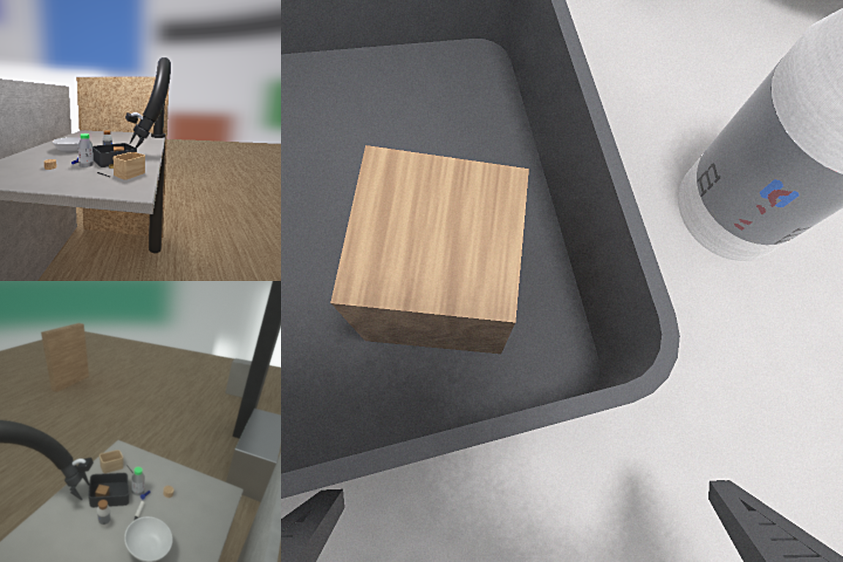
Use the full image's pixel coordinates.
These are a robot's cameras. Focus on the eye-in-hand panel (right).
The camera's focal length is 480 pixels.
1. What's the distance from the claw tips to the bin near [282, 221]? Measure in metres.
0.110
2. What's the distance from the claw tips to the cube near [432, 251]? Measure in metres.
0.056
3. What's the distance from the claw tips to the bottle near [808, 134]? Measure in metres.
0.105
